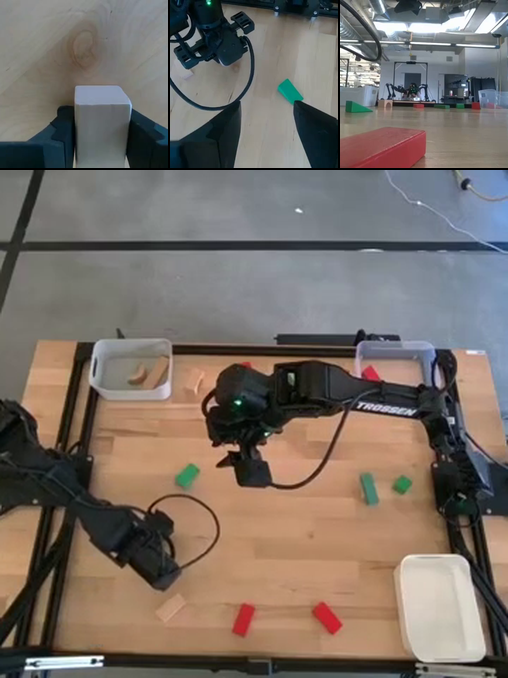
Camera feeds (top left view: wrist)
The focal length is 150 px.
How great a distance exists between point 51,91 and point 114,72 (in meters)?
0.04

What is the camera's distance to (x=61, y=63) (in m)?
0.09

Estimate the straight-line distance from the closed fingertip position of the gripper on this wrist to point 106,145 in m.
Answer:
0.03

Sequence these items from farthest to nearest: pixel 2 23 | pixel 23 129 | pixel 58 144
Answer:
pixel 23 129
pixel 2 23
pixel 58 144

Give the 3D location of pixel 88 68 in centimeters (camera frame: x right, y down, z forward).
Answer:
(0.2, -0.9, 9.5)

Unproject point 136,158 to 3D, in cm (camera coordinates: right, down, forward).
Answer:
(2.4, 3.4, 6.8)

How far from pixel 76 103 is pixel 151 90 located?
57 millimetres

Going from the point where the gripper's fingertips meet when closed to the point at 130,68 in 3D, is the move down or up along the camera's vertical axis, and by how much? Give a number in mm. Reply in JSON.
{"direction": "up", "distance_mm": 30}

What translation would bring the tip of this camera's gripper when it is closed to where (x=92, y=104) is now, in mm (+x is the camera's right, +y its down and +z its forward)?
(-4, -11, -36)

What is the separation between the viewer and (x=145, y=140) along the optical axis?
62 millimetres

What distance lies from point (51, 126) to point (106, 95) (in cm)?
3.4

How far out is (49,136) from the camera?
0.06m

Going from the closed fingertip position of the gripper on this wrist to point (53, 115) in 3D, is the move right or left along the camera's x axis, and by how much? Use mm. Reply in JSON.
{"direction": "left", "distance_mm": 29}

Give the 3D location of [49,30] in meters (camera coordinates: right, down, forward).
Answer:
(-0.020, -0.030, 0.086)

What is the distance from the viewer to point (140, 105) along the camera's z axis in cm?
10.6

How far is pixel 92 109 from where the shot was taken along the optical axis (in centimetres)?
7.4

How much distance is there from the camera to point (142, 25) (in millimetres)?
89

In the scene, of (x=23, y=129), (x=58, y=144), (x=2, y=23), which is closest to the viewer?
(x=58, y=144)

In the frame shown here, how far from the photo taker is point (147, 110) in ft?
0.35

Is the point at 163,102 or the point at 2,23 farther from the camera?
the point at 163,102

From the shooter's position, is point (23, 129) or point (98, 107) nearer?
point (98, 107)

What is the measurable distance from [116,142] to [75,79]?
4.3cm

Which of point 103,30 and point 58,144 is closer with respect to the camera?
point 58,144

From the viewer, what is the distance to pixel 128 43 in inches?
3.61

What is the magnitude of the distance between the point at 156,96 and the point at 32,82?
0.08m

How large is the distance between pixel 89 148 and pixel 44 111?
0.131 feet

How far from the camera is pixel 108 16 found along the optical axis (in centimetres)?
8.6
